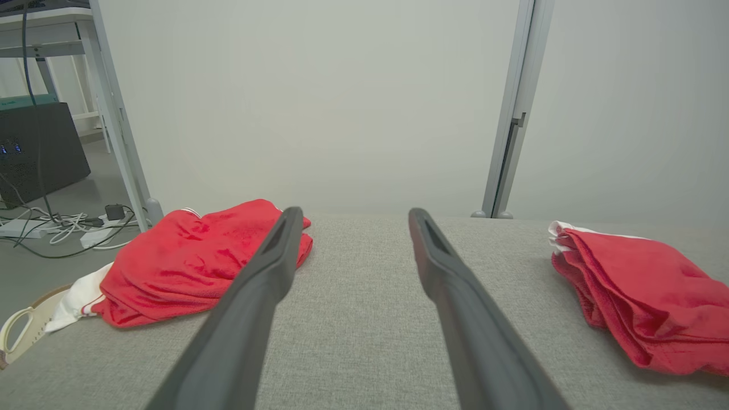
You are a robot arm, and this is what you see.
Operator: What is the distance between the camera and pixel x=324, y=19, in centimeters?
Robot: 59.9
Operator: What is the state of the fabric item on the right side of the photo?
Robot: The fabric item on the right is folded into layers.
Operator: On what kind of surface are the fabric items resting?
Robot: A grey, fabric-like surface
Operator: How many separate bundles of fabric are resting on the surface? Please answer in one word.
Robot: Two
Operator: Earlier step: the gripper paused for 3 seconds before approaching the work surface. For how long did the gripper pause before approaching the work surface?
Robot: 3 seconds
